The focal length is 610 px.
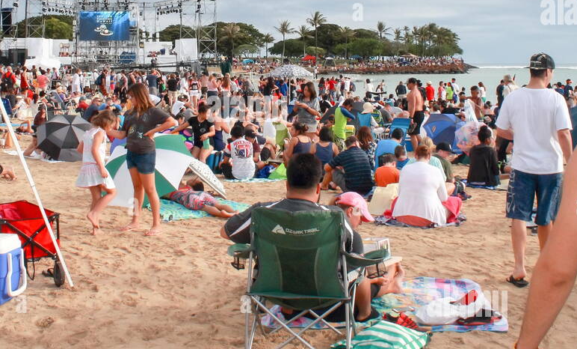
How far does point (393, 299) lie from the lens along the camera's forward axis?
15.5 ft

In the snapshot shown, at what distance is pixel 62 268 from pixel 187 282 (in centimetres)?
101

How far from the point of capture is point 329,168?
27.3 ft

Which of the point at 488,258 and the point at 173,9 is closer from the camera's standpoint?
the point at 488,258

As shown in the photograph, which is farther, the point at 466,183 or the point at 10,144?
the point at 10,144

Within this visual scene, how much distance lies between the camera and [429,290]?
489 cm

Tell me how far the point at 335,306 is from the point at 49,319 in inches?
79.7

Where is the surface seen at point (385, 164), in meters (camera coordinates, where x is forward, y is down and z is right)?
(7.86, -0.13, 1.23)

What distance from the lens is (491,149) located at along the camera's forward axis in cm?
917

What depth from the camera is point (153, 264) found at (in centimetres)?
540

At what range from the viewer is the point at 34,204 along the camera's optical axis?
16.0 feet

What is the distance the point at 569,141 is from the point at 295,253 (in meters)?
2.22

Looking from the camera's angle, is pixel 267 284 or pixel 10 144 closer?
pixel 267 284

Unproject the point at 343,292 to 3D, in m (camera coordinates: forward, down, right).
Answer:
(3.49, 0.66, 0.31)

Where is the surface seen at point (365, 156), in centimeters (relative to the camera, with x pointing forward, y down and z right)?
(815, -24, 102)

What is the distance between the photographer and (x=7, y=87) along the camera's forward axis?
20329 millimetres

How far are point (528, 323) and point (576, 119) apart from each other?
3.97 meters

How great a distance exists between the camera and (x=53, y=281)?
4922 millimetres

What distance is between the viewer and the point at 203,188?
812 centimetres

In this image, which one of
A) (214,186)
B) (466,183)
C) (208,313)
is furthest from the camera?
(466,183)

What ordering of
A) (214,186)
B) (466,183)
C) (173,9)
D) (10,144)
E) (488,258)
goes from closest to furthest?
(488,258), (214,186), (466,183), (10,144), (173,9)

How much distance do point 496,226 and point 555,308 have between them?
5.69 metres

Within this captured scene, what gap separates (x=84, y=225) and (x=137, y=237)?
2.83 ft
